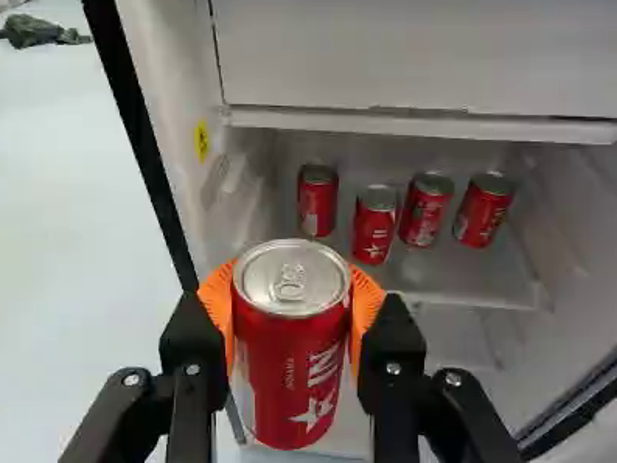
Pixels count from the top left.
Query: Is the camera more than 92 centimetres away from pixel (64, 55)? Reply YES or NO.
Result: YES
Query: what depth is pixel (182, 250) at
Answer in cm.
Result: around 33.6 centimetres
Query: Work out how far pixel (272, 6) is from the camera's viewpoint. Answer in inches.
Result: around 10.1 inches
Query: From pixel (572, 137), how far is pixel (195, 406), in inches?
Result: around 14.1 inches
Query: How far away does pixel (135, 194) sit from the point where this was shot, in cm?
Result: around 126.6 centimetres
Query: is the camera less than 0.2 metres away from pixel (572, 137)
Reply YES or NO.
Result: NO
